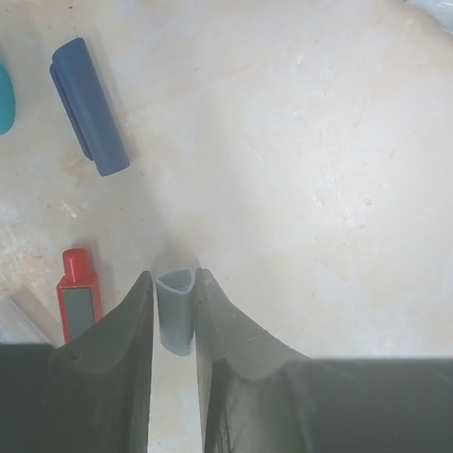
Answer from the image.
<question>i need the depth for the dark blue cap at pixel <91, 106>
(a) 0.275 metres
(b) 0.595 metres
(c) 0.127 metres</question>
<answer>(c) 0.127 metres</answer>
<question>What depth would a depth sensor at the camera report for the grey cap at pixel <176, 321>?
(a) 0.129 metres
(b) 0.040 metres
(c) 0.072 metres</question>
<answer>(a) 0.129 metres</answer>
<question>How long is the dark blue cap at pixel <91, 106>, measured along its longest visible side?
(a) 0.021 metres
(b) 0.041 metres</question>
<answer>(b) 0.041 metres</answer>
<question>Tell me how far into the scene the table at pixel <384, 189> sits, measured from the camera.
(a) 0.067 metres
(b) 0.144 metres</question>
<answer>(b) 0.144 metres</answer>
